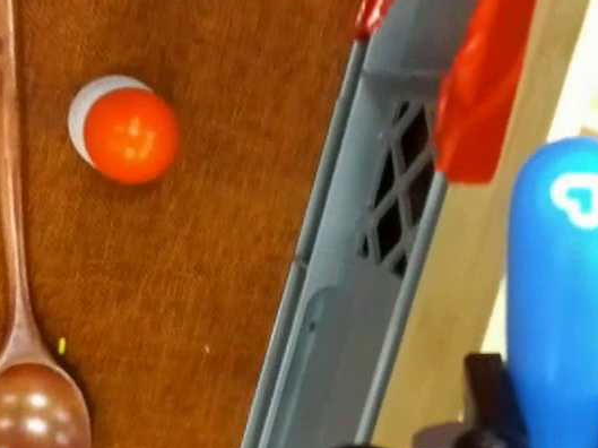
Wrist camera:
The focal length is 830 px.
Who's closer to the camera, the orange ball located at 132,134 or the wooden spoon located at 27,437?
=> orange ball
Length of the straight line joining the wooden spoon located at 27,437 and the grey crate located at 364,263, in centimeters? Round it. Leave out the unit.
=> 14
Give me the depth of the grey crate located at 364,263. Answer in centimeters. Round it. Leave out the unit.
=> 31
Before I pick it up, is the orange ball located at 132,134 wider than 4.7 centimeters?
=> No.
